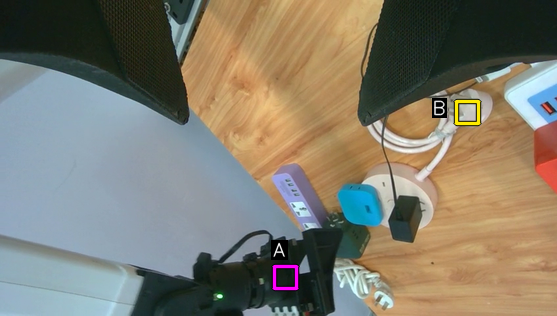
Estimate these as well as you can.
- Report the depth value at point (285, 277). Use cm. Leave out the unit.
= 34.8
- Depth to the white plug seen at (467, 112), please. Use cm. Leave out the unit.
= 27.3
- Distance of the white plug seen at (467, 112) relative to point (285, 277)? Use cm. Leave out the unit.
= 26.9
